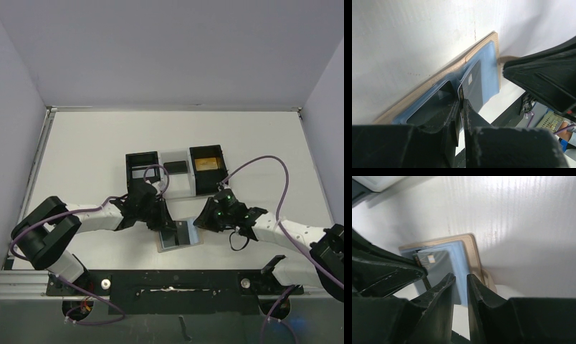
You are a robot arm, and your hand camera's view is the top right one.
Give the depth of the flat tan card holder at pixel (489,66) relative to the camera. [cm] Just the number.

18.1

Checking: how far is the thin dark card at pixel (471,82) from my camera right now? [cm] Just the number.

16.0

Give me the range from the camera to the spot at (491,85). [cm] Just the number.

20.5

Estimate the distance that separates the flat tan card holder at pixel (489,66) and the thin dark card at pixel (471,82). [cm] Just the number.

3.9

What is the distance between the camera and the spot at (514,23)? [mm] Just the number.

186

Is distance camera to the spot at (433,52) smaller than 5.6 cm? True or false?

false

